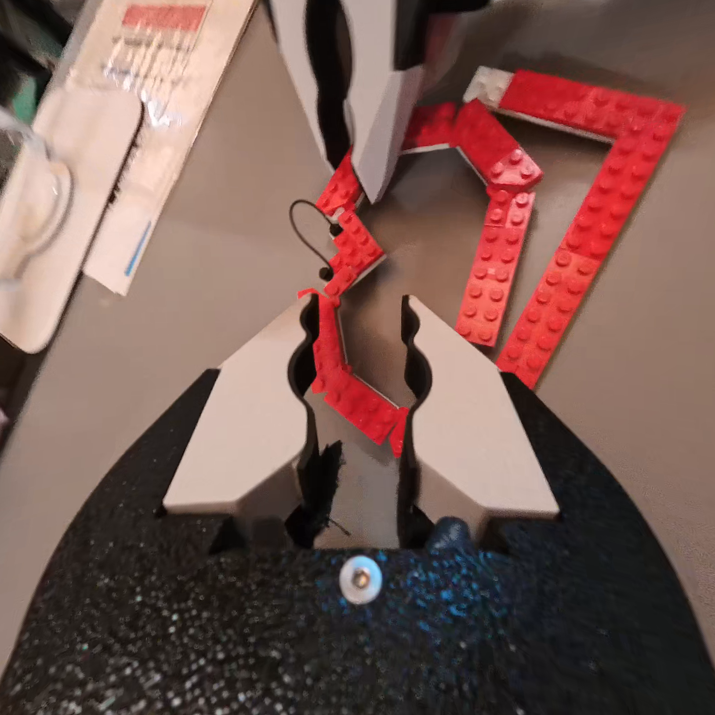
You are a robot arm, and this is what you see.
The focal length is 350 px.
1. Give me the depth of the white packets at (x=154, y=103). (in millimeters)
266 millimeters
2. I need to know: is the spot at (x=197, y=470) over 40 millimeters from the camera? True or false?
true
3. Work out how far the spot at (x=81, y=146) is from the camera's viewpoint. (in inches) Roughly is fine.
12 inches
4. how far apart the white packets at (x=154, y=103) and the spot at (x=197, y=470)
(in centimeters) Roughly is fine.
32 centimeters
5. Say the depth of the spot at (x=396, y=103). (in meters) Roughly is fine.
0.12 meters
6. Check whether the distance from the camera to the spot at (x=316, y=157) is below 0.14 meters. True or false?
false
